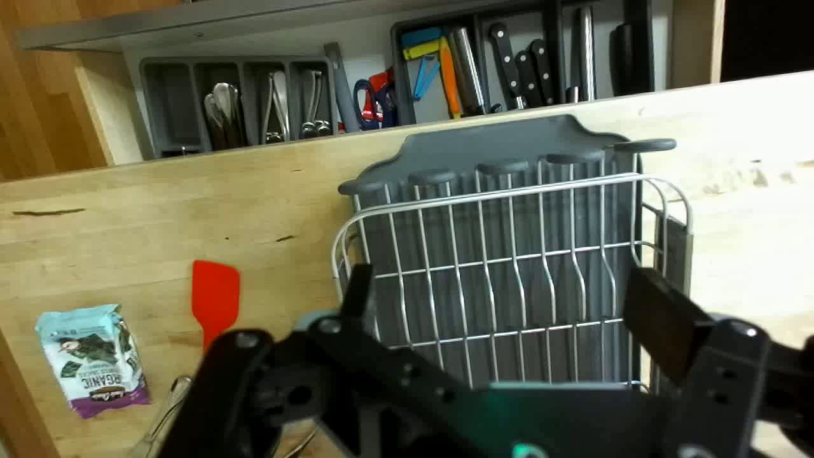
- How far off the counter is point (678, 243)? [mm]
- Its height is 56 millimeters.
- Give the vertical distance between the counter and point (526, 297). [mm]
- It's 49 millimeters up.
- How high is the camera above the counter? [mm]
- It's 509 millimeters up.
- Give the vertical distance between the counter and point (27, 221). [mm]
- Its height is 0 millimeters.
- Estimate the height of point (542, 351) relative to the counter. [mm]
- Its height is 43 millimeters.
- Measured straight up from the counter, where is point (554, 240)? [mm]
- Its height is 50 millimeters.
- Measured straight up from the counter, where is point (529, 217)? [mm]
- It's 50 millimeters up.
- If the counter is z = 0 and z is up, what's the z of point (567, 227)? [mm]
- It's 51 millimeters up.
